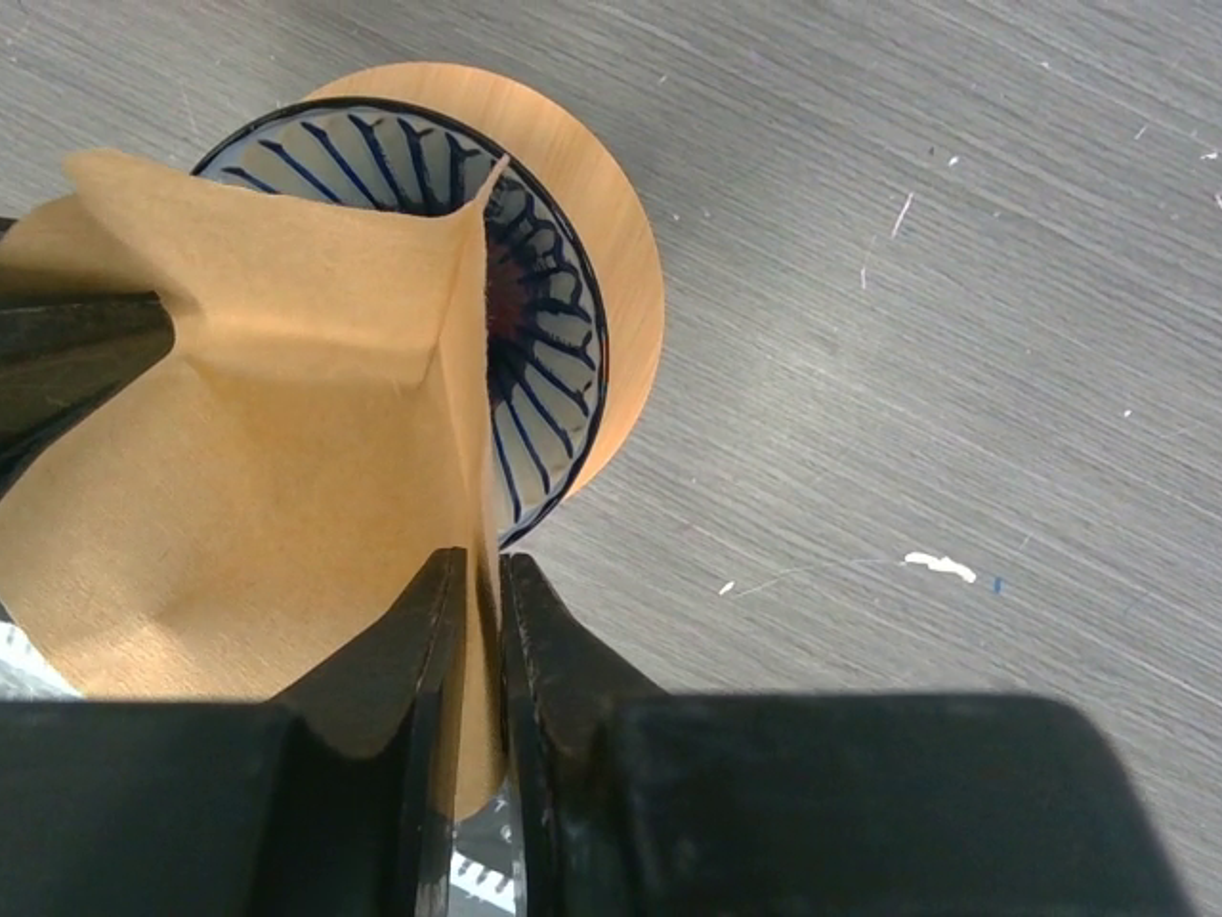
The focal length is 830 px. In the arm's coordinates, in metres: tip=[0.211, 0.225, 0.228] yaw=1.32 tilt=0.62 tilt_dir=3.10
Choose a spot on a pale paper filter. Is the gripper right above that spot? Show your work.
Pale paper filter: at (220, 526)
Spot straight below the gripper: (501, 512)
Offset right in the picture ~ -0.049 m
Offset up in the picture ~ 0.006 m
Picture right, in the arm's axes = (cos(yaw), sin(yaw)) = (cos(1.32), sin(1.32)) = (0.248, 0.969)
Picture up, in the arm's axes = (-sin(yaw), cos(yaw)) = (-0.969, 0.248)
Move = offset right * picture right + offset up * picture up = -0.049 * (0.248, 0.969) + 0.006 * (-0.969, 0.248) = (-0.018, -0.046) m
New position = tip + move = (0.211, 0.225) + (-0.018, -0.046) = (0.193, 0.179) m
Distance to move = sqrt((-0.018)**2 + (-0.046)**2) = 0.049 m
Lined up (within 0.02 m)? 0.049 >= 0.02, so no
